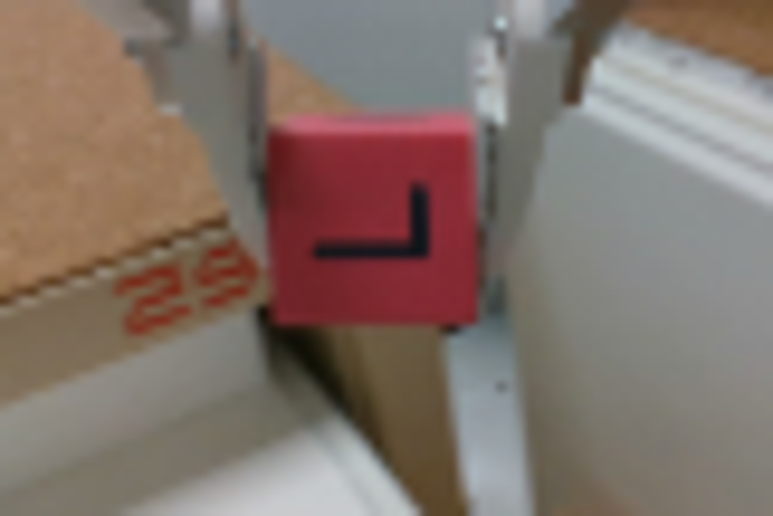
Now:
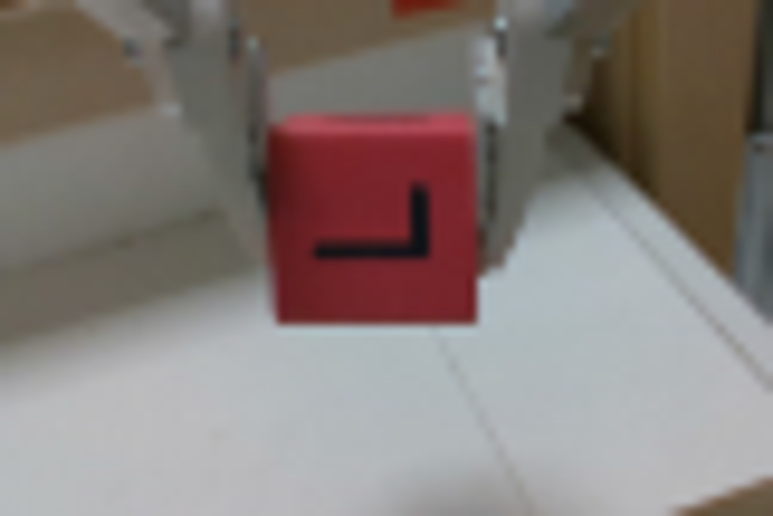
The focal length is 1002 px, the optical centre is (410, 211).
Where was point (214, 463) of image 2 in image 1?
out of view
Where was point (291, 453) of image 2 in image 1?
out of view
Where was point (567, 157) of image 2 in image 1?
[306, 412]
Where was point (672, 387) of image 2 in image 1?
out of view
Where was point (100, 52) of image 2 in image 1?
out of view
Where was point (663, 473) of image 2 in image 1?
out of view
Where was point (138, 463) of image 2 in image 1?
out of view
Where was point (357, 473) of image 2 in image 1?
out of view
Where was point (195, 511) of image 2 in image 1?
out of view
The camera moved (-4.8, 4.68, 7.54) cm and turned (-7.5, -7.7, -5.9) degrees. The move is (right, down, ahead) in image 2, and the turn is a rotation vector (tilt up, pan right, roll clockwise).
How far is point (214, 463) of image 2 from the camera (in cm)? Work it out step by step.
In image 1: out of view, so can't triangulate
Depth by eye: about 26.5 cm
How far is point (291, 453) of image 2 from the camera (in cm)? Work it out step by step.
In image 1: out of view, so can't triangulate
Depth by eye: about 26.4 cm
